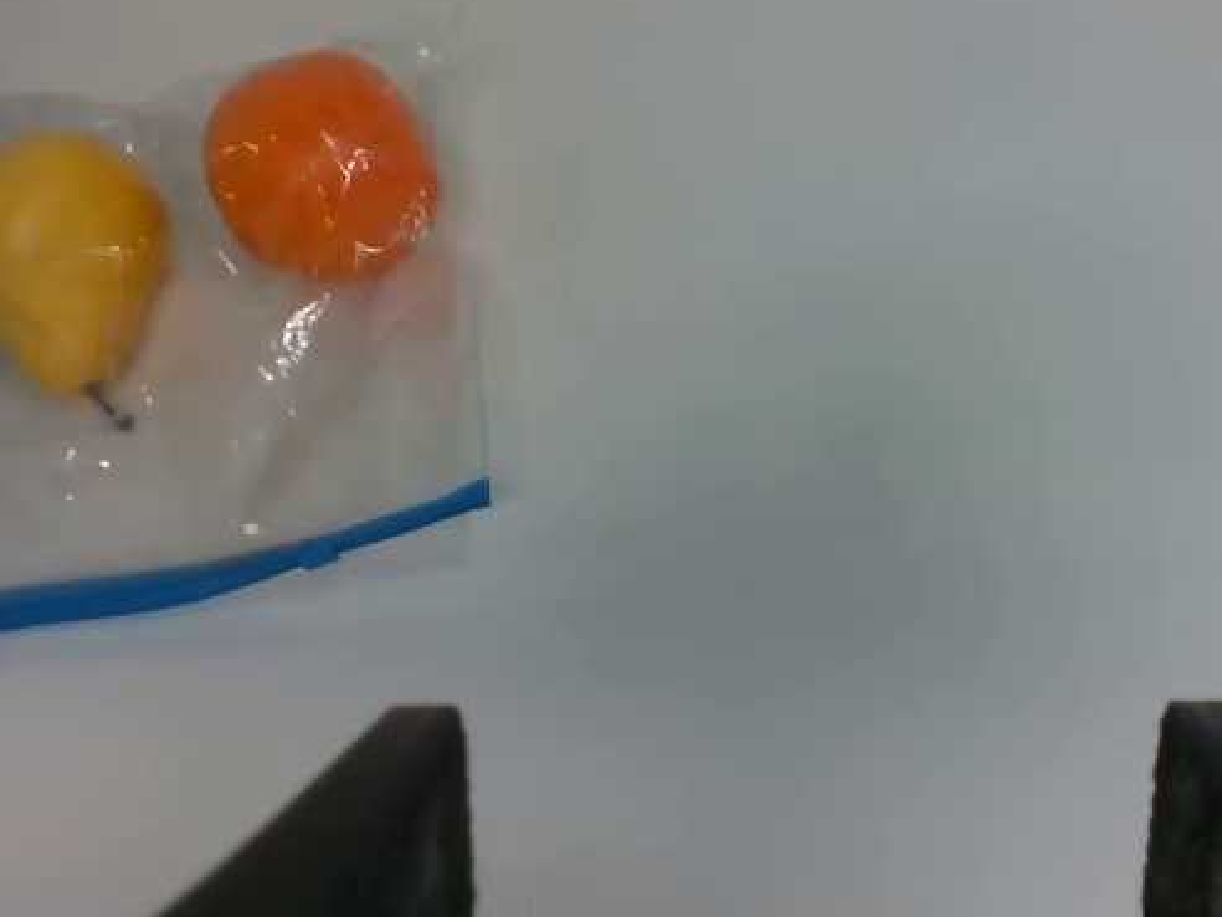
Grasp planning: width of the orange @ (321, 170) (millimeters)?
70 mm
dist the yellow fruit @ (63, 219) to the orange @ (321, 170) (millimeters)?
87 mm
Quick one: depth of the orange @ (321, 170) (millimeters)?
476 mm
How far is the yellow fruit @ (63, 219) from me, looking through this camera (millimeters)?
486 mm
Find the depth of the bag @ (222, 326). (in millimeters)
514 mm
